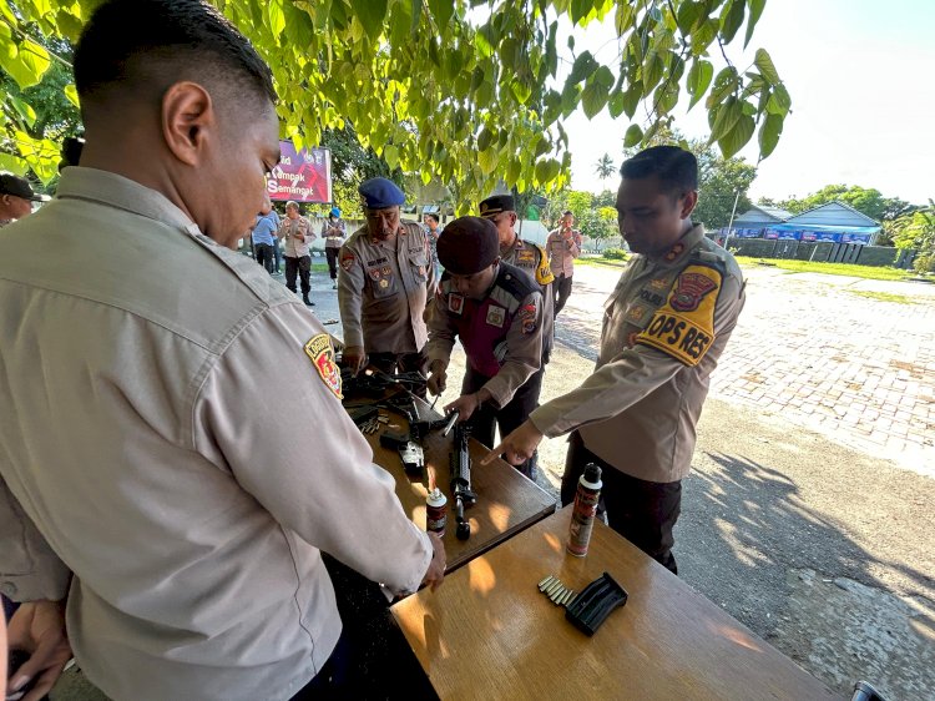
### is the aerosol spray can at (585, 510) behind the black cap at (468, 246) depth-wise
no

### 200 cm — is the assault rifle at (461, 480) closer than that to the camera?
yes

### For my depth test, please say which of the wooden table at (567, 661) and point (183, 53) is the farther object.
wooden table at (567, 661)

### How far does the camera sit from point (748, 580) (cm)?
183.3

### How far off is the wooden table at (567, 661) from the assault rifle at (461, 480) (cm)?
48.5

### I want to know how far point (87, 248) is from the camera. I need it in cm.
60.1

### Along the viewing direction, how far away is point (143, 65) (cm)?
64.5

